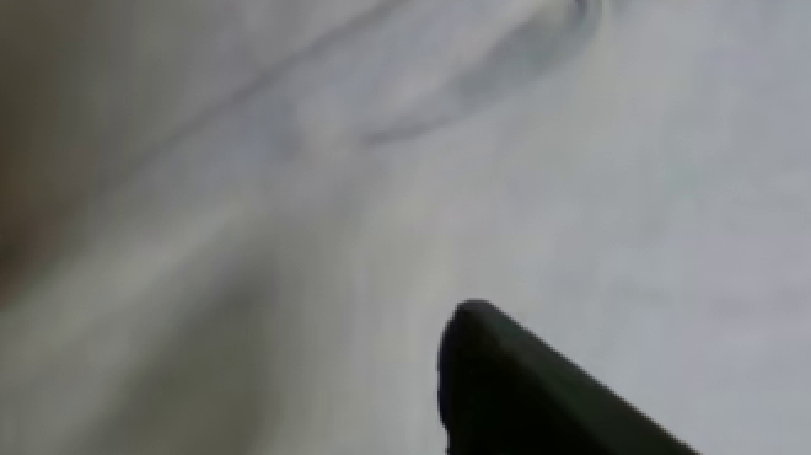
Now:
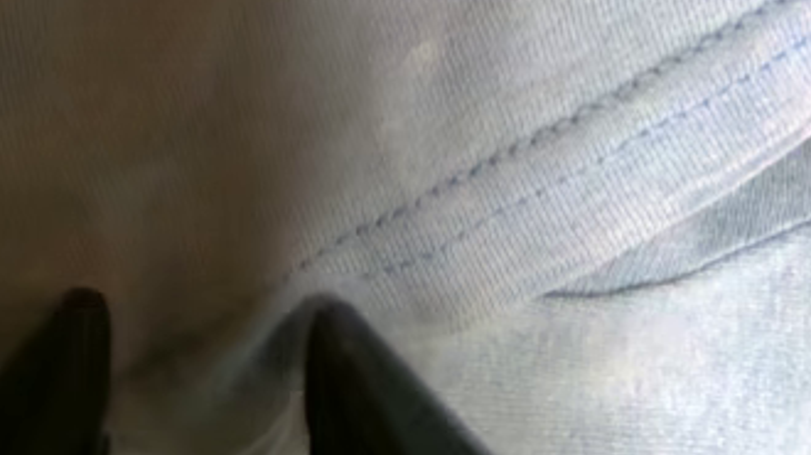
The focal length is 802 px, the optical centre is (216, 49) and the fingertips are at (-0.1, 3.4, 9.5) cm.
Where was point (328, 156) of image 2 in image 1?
[212, 36]
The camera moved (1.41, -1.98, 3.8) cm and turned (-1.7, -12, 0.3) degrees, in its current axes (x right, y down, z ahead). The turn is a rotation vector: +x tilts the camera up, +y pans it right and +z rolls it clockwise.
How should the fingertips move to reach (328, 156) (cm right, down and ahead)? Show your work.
In image 1: (212, 36)
Lens distortion: small
Corrected for the turn = (212, 36) rotated by (1.7, 12, -0.3) degrees = (382, 11)
Parallax in y = 11 - 156 = -145 px
Pixels from centre = 11 - 49 = -38 px
Depth = (focal length * move down - pixels from centre * move ahead) / parallax = (802 * (-1.98) - (-38) * 3.8) / (-145) = (-1587.96 - (-144.4)) / (-145) = -1443.56 / (-145) = 10.0 cm
Right of the camera = (x - centre x) * depth / focal length = (328 - 216) * 10.0 / 802 = 1.4 cm
Down from the camera = (y - centre y) * depth / focal length = (156 - 49) * 10.0 / 802 = 1.3 cm
From the fingertips = (right, down, depth) - fingertips = (1.4, 1.3, 10.0) - (-0.1, 3.4, 9.5) = (1.5, -2.1, 0.5) cm
Would the fingertips close on that exact spot? maybe
